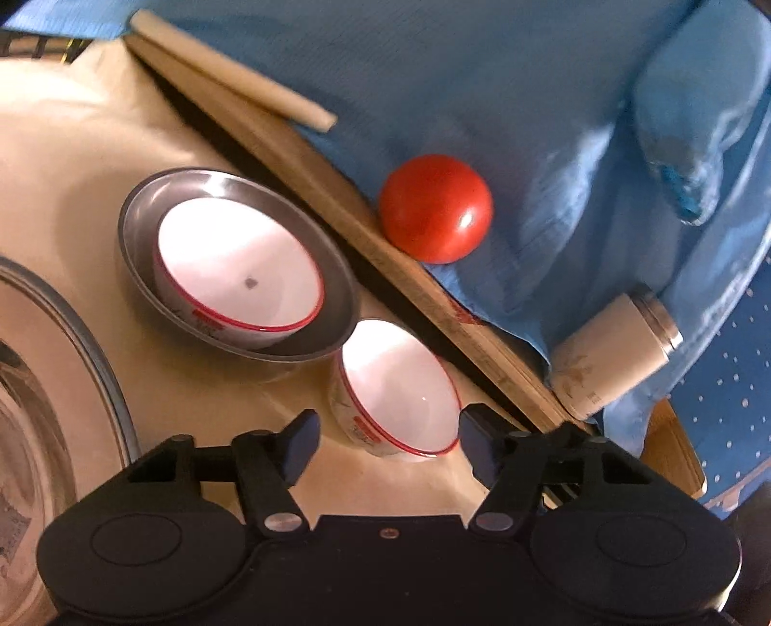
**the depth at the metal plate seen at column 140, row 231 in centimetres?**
Approx. 12.1 cm

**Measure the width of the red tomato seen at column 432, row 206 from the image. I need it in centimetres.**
Approx. 6.8 cm

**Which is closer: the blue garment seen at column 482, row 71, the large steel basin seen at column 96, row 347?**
The large steel basin

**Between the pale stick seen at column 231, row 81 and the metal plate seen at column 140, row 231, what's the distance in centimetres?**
Approx. 16.6 cm

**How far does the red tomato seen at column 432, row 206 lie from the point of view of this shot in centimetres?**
Approx. 19.2 cm

